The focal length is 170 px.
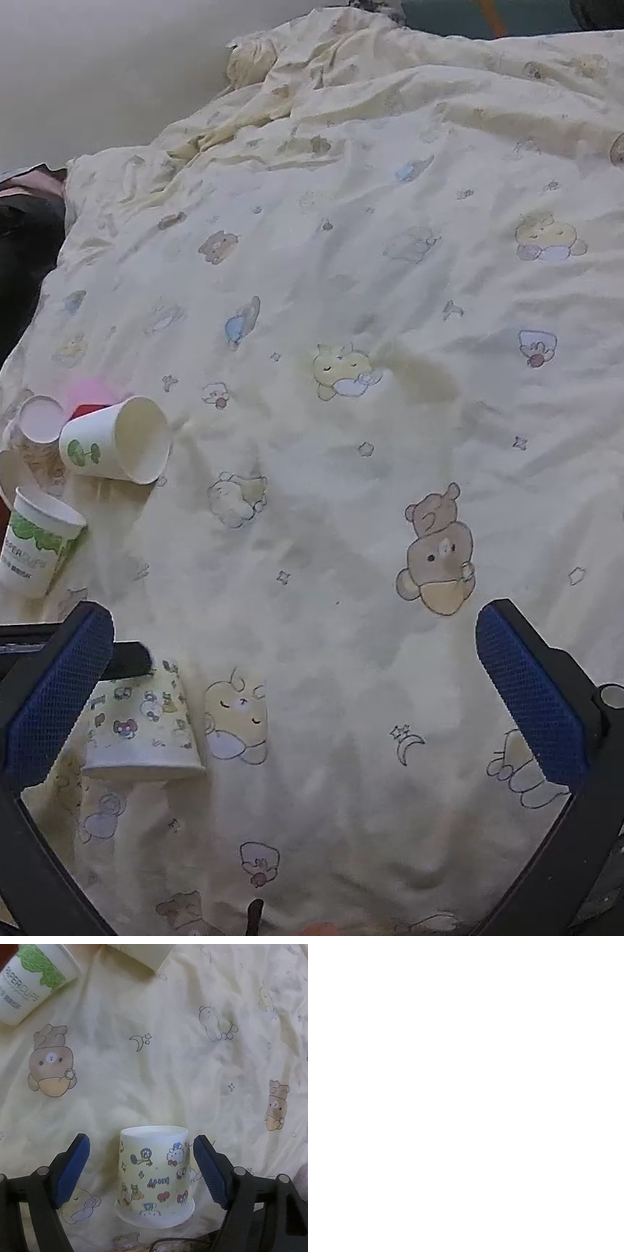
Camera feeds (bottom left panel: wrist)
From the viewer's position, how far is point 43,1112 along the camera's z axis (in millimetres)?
134

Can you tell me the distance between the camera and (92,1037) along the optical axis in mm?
142

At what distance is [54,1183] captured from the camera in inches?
2.36

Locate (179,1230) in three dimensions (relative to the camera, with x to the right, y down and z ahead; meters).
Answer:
(0.040, 0.186, 0.180)

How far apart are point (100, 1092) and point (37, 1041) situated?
82 mm

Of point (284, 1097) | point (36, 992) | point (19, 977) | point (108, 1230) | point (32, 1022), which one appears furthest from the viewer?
point (284, 1097)

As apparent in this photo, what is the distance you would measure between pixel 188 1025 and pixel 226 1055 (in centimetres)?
5.5

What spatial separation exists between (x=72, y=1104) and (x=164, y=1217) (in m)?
0.12

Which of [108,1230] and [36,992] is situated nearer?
[36,992]

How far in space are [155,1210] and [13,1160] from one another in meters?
0.14

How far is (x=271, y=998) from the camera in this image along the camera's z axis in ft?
0.59

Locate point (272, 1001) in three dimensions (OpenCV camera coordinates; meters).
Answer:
(0.189, -0.147, 0.182)

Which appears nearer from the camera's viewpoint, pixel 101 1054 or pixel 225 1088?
pixel 101 1054

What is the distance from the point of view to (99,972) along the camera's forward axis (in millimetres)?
132

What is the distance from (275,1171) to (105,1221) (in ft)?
0.83

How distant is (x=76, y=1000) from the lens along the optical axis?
0.436 ft

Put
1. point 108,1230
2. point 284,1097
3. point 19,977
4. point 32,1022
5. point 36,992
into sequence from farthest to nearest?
point 284,1097 > point 108,1230 > point 32,1022 > point 36,992 > point 19,977

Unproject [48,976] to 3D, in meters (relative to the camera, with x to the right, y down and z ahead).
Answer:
(-0.082, -0.097, 0.088)

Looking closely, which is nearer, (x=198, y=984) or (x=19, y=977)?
(x=19, y=977)

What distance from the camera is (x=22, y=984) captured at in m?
0.08

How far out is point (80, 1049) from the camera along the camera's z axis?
0.14 meters

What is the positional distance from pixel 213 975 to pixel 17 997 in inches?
8.40

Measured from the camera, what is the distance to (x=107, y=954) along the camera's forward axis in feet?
0.43
